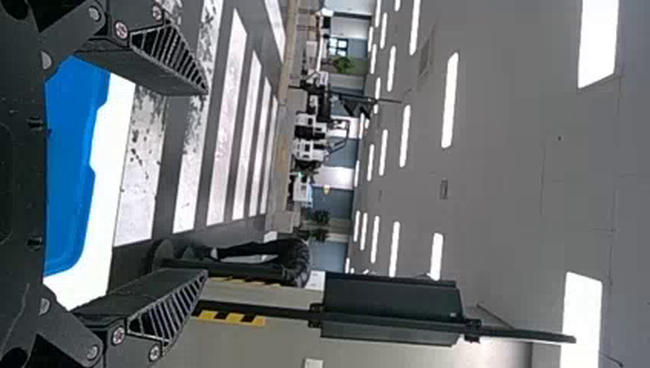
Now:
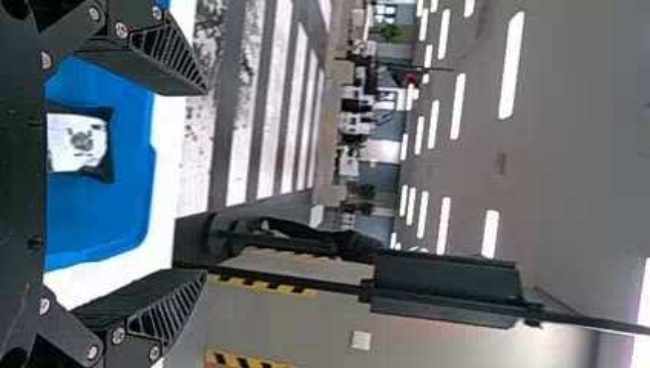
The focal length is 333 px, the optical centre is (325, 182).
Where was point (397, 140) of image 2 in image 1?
[350, 166]
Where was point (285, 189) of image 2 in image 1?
[237, 215]
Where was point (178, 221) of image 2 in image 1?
[117, 249]
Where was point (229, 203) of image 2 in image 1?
[176, 229]
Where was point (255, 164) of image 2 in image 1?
[205, 190]
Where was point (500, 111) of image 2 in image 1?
[442, 141]
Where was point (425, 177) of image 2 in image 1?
[376, 202]
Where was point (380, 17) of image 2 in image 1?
[333, 50]
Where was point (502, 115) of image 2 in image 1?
[443, 145]
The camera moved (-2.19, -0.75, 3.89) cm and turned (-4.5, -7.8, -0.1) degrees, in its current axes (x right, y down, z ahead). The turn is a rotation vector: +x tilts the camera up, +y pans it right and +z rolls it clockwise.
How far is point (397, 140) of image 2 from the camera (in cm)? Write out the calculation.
Same point in image 1: (350, 166)
Lens distortion: small
Without the rotation = (350, 166) rotated by (4.5, 7.8, 0.1) degrees = (397, 139)
Shift in y = 139 - 140 = -1 px, too small to triangulate
Depth: about 1135.7 cm
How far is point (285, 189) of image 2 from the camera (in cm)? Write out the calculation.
Same point in image 1: (237, 215)
Lens distortion: small
Without the rotation = (237, 215) rotated by (4.5, 7.8, 0.1) degrees = (284, 188)
Shift in x = 284 - 285 = -1 px, too small to triangulate
Depth: about 452.1 cm
